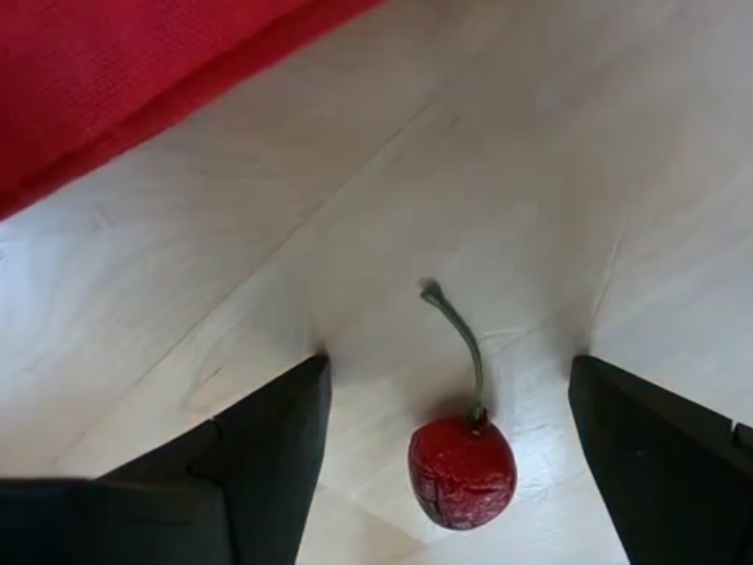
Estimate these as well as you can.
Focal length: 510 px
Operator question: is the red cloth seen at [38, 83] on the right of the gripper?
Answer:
no
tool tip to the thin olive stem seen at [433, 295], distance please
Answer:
That's about 0.9 in.
